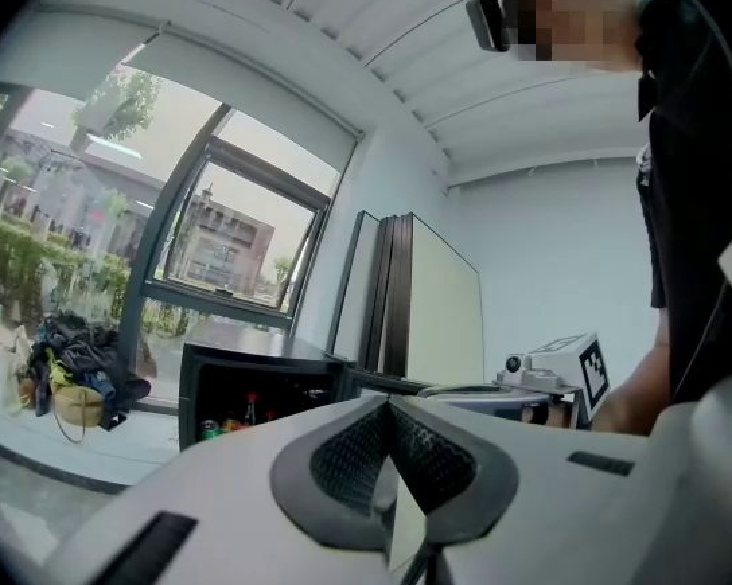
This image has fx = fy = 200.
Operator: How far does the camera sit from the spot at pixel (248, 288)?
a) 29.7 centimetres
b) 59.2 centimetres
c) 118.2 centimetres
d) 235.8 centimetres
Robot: c) 118.2 centimetres
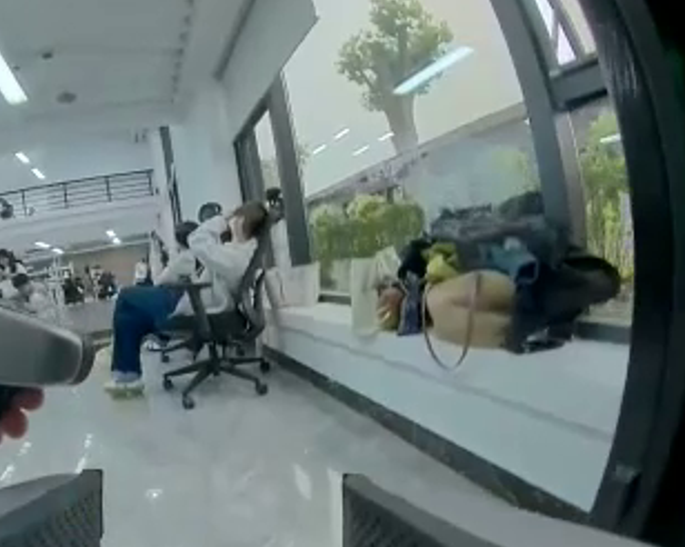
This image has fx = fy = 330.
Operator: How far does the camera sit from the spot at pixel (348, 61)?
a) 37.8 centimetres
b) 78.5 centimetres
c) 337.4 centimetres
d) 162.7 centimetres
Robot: d) 162.7 centimetres
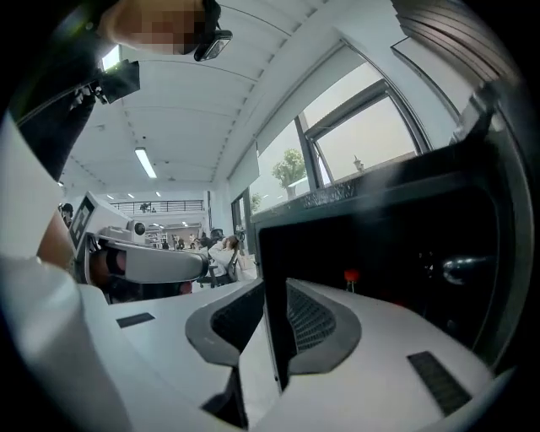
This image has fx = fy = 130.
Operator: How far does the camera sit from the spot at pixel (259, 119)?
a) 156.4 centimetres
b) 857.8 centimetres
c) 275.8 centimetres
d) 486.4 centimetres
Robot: a) 156.4 centimetres
